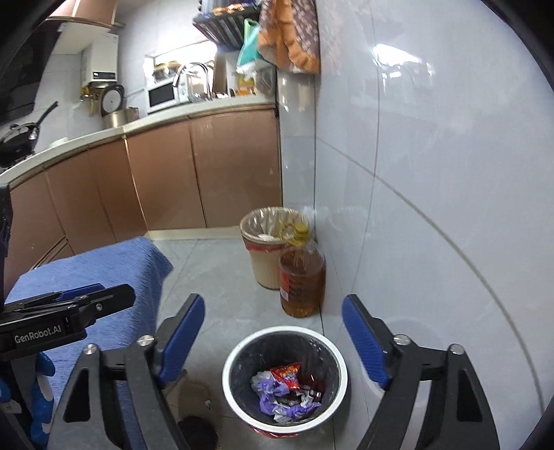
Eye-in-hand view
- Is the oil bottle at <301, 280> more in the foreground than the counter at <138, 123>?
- yes
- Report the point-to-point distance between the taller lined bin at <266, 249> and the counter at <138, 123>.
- about 1.018 m
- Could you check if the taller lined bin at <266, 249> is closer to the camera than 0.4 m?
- no
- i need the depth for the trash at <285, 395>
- about 0.422 m
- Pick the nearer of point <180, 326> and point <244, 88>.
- point <180, 326>
